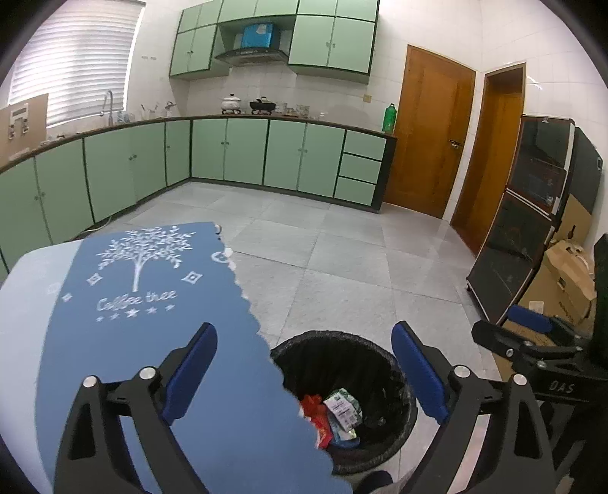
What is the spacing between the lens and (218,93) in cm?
221.4

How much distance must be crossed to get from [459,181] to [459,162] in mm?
236

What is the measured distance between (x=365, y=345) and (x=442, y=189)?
2.559 m

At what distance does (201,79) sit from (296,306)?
3053mm

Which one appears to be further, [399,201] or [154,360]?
[399,201]

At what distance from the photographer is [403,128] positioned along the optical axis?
81.94 inches

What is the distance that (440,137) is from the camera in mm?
2020

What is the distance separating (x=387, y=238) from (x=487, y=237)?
0.783 m

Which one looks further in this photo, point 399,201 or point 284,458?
point 399,201

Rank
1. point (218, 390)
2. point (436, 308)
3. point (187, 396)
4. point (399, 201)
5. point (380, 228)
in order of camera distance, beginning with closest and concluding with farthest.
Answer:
1. point (187, 396)
2. point (218, 390)
3. point (436, 308)
4. point (380, 228)
5. point (399, 201)

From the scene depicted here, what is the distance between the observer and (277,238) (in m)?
1.494

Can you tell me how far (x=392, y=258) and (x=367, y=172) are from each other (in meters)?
0.917

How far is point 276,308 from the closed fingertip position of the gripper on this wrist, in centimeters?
87.9

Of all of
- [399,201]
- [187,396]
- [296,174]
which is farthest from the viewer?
[399,201]

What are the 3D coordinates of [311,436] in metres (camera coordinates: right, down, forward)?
(0.007, 0.166, 0.173)

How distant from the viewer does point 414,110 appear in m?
1.942

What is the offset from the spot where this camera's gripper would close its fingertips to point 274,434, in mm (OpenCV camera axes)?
(-27, 125, 37)

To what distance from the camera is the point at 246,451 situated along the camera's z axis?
14.7 cm

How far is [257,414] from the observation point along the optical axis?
0.597 ft

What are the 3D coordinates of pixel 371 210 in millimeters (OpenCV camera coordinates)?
(644, -462, 2133)

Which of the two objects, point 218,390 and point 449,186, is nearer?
point 218,390

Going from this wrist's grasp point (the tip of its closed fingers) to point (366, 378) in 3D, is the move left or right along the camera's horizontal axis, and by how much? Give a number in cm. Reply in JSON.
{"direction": "right", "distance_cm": 15.5}

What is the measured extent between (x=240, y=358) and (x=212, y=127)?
246.1 cm

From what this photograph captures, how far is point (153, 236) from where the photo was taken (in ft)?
1.302

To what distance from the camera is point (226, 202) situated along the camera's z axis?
1.907 meters

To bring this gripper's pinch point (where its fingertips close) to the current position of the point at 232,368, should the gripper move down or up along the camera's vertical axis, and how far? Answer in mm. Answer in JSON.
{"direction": "down", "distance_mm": 80}

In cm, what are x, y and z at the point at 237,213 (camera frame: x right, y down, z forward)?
(-52.0, -35.1, 173.3)
